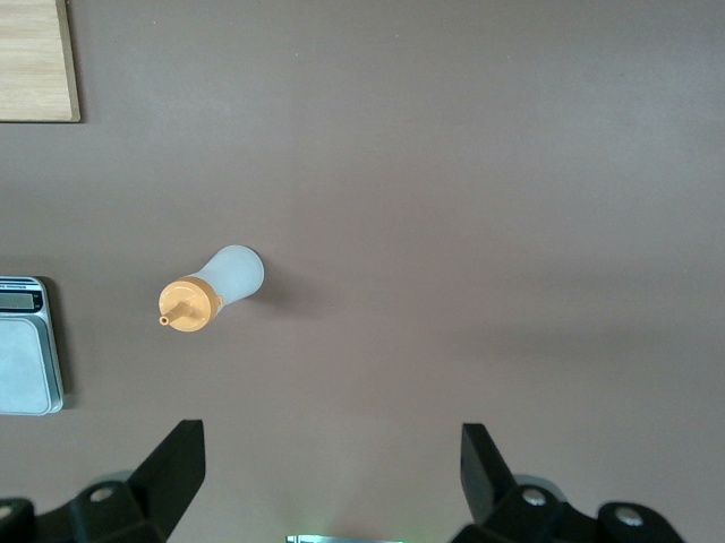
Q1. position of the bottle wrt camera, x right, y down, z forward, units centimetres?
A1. (-14.9, 0.4, 49.2)

